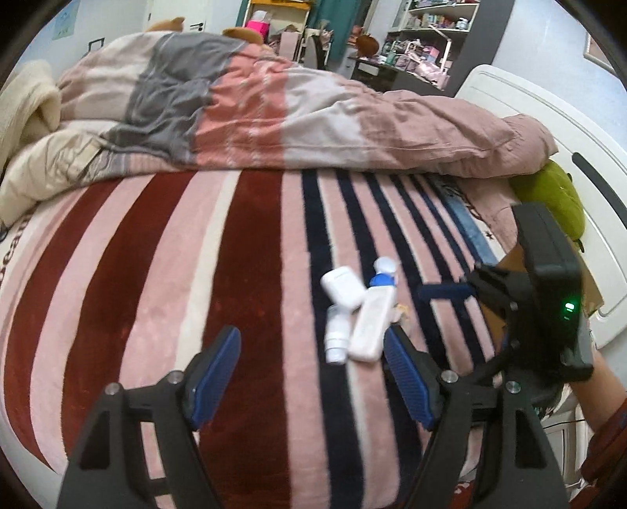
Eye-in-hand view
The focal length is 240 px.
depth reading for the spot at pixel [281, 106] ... 36 centimeters
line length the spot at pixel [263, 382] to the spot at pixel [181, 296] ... 12 centimeters
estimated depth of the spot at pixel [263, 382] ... 18 centimeters
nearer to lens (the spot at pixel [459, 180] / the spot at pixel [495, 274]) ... The spot at pixel [495, 274]
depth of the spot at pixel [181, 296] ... 21 centimeters
